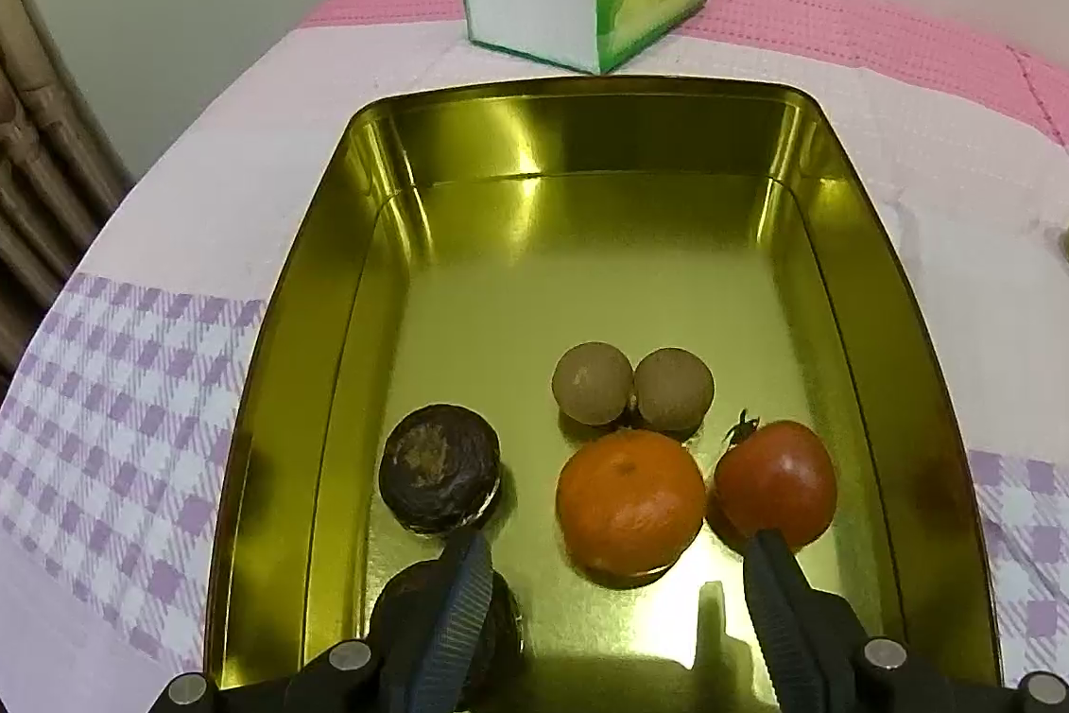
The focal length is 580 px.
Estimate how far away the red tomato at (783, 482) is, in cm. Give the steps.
Real span ≈ 3.4 cm
Endpoints: (716, 464), (837, 497)
Apparent span = √((837 - 716)² + (497 - 464)²) = 125 px
Distance = focal length · real span / apparent span = 580 · 3.4 / 125 = 15.8 cm
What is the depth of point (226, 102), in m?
0.289
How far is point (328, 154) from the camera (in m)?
0.249
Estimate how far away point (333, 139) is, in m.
0.256
